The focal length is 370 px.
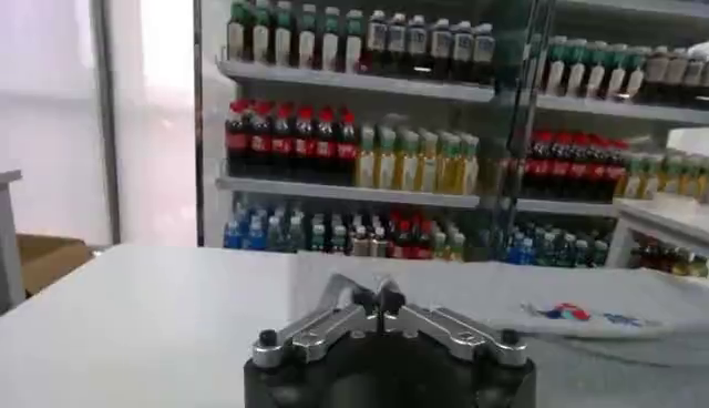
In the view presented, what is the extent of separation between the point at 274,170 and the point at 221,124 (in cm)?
22.3

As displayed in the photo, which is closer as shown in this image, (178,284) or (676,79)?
(178,284)

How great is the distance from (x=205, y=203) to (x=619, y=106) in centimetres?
142.0

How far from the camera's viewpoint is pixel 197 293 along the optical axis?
375 millimetres

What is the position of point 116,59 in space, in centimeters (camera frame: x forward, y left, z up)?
(165.5, 109.1, 68.2)

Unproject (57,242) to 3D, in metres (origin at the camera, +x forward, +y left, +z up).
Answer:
(1.763, 1.453, -0.164)

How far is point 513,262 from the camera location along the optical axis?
134.7cm

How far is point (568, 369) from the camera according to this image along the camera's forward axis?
31.3 centimetres

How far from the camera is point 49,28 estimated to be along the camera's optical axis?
1.610 metres

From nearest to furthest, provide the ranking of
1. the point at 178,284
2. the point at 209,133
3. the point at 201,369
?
1. the point at 201,369
2. the point at 178,284
3. the point at 209,133

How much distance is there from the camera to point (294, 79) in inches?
45.44

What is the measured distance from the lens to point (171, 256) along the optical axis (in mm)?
452

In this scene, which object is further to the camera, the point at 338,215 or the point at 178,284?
the point at 338,215

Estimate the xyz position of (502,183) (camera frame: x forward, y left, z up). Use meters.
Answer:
(1.170, -0.471, 0.081)

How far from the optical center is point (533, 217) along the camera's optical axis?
1.499 metres

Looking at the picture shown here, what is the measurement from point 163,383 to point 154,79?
1790 millimetres

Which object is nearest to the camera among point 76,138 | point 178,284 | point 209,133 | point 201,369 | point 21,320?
point 201,369

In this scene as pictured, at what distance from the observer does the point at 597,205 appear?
1.297 metres

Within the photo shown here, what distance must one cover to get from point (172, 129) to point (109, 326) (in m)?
1.658

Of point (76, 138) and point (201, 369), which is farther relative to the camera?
point (76, 138)

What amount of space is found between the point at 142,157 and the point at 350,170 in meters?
1.153

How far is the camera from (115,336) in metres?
0.298

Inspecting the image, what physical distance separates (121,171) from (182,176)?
11.55 inches
